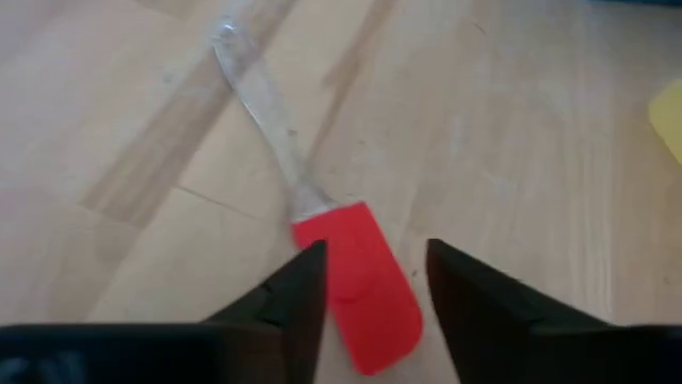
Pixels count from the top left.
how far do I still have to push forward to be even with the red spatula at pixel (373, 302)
8 millimeters.
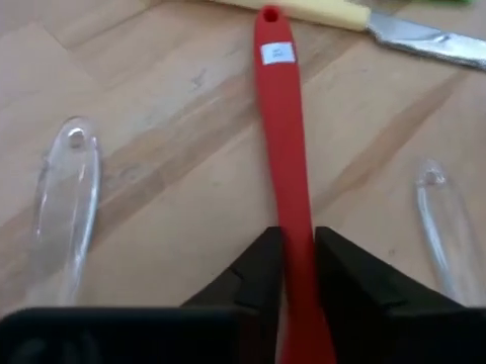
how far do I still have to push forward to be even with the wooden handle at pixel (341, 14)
61 millimeters.
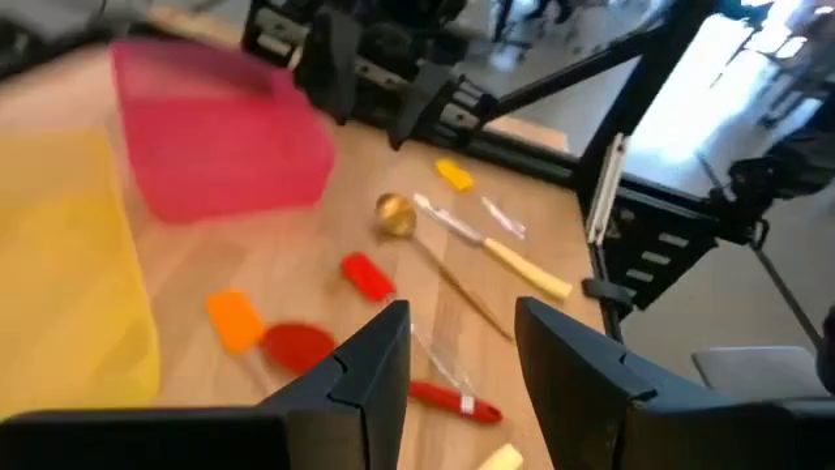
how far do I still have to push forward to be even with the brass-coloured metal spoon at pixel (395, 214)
355 millimeters.
